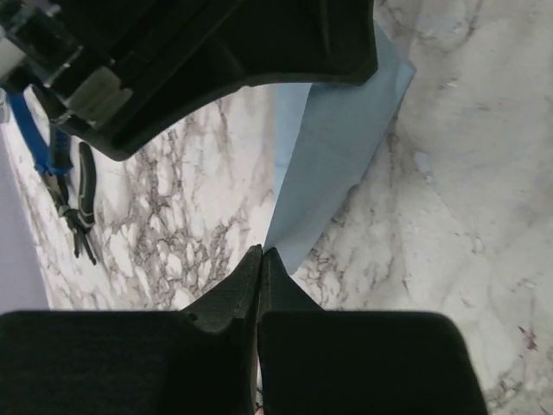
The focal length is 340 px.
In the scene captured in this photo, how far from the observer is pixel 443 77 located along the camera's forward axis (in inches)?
6.55

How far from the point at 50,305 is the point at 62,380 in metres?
0.712

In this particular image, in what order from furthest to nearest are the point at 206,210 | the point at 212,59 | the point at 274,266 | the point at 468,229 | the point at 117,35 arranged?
the point at 206,210, the point at 468,229, the point at 274,266, the point at 212,59, the point at 117,35

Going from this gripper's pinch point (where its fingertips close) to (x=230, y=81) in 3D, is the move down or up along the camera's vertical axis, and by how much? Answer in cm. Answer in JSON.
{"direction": "up", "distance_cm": 5.5}

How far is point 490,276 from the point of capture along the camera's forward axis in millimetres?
183

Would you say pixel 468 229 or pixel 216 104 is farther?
pixel 216 104

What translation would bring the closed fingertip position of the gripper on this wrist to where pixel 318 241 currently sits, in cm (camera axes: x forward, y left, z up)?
(8.8, -3.4, -0.2)

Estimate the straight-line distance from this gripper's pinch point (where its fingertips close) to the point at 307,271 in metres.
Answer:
0.109

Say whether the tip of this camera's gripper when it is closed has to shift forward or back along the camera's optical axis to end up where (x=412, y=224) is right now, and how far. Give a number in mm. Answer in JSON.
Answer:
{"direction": "forward", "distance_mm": 49}

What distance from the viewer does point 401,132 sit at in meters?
0.186

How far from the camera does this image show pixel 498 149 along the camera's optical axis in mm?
163

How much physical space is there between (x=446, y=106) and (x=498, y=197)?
0.053 m

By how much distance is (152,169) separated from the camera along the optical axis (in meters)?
0.316

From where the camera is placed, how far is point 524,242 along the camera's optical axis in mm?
169

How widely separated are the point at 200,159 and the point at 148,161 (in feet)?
0.228

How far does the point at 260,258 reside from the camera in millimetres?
128

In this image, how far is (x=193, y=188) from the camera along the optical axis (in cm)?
29.3

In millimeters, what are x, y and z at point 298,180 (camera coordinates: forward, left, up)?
(157, -9, 15)

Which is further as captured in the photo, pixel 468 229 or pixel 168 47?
pixel 468 229

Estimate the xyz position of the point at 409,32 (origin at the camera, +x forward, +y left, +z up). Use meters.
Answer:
(0.168, -0.066, 0.090)

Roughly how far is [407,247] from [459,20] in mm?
121

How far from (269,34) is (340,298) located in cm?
18.9

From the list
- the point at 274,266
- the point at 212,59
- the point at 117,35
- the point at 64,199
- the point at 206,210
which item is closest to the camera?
the point at 117,35

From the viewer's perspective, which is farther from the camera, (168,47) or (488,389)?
(488,389)

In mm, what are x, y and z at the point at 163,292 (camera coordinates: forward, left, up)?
(374, 128, -90)

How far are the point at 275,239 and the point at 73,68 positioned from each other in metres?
0.104

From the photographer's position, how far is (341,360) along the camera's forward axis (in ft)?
0.100
